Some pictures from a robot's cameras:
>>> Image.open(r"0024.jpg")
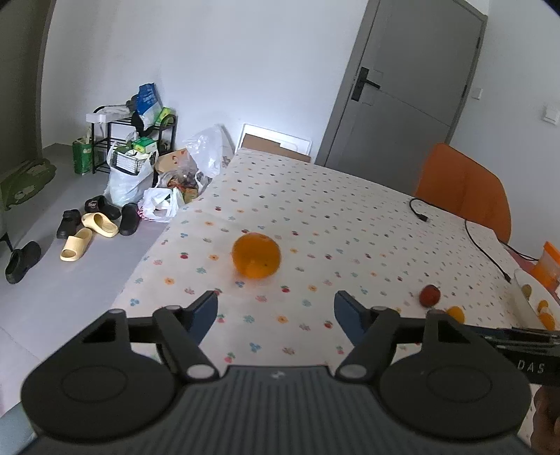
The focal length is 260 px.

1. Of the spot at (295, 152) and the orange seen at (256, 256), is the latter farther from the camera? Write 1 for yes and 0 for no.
0
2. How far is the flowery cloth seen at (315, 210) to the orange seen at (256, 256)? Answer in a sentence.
I get 0.17 m.
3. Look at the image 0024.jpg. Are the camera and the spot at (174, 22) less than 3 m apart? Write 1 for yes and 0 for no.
1
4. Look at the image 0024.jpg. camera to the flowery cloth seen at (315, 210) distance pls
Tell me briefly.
0.35 m, roughly.
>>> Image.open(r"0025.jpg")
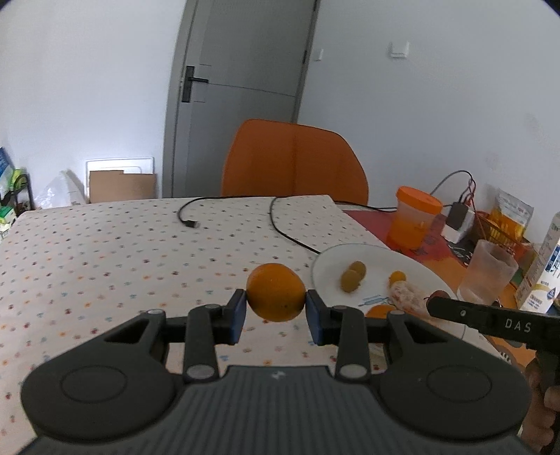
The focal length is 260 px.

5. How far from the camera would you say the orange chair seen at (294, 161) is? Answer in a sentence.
Its depth is about 0.78 m.
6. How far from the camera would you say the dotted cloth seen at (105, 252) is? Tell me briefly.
Looks like 0.30 m.
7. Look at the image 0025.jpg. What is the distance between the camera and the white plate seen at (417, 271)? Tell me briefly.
Looks like 0.34 m.
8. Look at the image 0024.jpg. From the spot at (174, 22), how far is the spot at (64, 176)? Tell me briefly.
approx 1.38 m
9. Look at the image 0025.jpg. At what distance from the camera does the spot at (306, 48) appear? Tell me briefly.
Roughly 1.46 m from the viewpoint.
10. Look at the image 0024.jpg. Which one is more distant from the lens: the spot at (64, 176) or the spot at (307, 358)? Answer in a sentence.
My answer is the spot at (64, 176).
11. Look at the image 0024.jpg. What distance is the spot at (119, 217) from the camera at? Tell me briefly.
1.33 m or so.
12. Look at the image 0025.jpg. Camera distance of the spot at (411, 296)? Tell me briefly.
0.29 m, roughly.
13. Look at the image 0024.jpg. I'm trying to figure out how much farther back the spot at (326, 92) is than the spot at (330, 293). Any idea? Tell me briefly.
Around 1.23 m, I think.
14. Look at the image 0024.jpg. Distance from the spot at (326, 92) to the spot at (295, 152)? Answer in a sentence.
It's about 0.45 m.
